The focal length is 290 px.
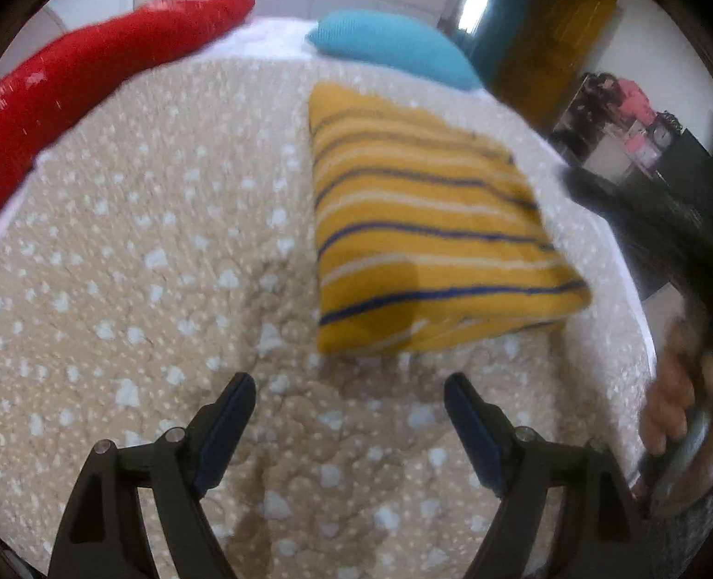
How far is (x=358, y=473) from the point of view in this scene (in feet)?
0.43

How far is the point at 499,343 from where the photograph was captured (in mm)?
194

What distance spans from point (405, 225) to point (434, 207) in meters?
0.03

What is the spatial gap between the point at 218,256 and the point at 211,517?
167 millimetres

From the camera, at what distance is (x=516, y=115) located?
1.710 feet

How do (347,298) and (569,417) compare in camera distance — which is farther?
(569,417)

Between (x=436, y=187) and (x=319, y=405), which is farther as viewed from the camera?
(x=436, y=187)

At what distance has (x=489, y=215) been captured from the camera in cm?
18.3

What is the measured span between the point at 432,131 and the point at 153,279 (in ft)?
0.88

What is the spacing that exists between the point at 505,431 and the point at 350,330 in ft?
0.29

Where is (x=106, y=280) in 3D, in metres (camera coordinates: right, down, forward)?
(-0.182, -0.008, 0.148)

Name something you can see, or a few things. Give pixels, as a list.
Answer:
- teal textured pillow (390,48)

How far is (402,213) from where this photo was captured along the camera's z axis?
0.16m

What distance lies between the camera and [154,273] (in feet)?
0.53

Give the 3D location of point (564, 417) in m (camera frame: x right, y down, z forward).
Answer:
(0.180, 0.107, 0.176)

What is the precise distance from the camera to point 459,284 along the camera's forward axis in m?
0.15

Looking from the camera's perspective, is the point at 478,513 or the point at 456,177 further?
the point at 456,177

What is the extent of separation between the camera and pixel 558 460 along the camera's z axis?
5.3cm
